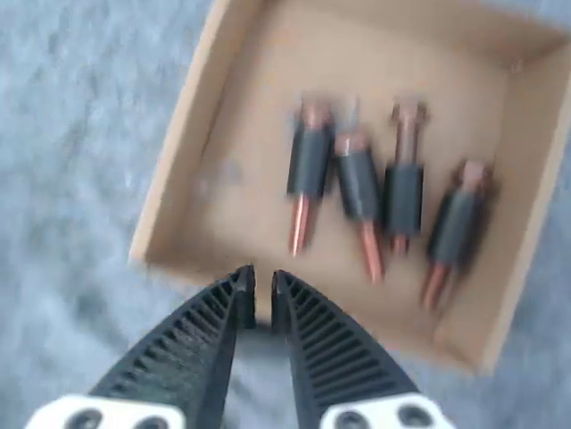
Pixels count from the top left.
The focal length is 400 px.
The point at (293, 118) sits 21.4 centimetres from the camera.
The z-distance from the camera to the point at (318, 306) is 11.0 centimetres.
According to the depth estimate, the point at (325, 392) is 8.4 centimetres from the camera.
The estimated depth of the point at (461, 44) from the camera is 20.9 centimetres.
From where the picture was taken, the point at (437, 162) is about 21.3 centimetres away.
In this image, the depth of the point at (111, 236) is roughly 21.5 centimetres.
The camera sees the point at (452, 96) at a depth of 21.4 centimetres.
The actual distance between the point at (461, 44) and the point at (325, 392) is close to 19.5 centimetres.
